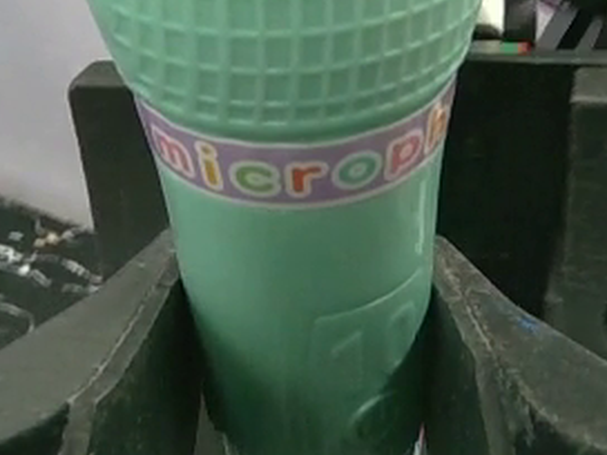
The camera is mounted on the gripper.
What's the distance from my viewpoint to the spot at [601, 54], in cm? Roughly is fine. Number only.
=> 16
What's the distance from my viewpoint to the spot at [543, 393], in cm? Roughly is fine. Number only.
=> 8
What's the distance from my viewpoint to the spot at [402, 288], in cm? Roughly is fine. Number only.
=> 11
What's the distance from my viewpoint to the spot at [226, 5], in cm? Roughly is fine. Number only.
=> 7
What's the distance from my viewpoint to the spot at [166, 393], in cm? Roughly is fine. Number only.
=> 10
What's the distance from my viewpoint to the spot at [199, 159], in cm? Roughly is fine. Number only.
=> 9
distance camera the spot at [483, 201]
In cm, please. Roughly is fine. Number only.
=> 17
How much is the distance from the spot at [402, 288] to the spot at [166, 393], in cm? Roughly is fine. Number only.
=> 3
